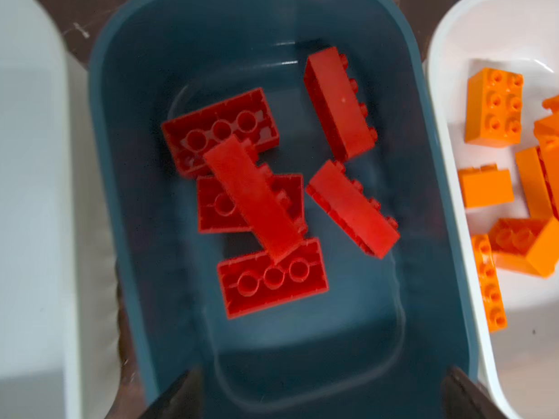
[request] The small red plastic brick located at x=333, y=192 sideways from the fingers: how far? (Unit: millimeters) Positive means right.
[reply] +10
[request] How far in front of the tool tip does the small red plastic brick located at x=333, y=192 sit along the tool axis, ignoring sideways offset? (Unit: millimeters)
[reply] 112
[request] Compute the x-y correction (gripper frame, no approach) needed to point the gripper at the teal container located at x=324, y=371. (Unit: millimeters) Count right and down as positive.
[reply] [+4, +100]
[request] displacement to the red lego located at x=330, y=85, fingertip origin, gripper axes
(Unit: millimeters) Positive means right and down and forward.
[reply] [+8, -68, +141]
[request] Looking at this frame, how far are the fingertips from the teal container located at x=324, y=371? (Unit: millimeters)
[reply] 130
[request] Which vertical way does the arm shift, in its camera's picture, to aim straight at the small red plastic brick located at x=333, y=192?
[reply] up
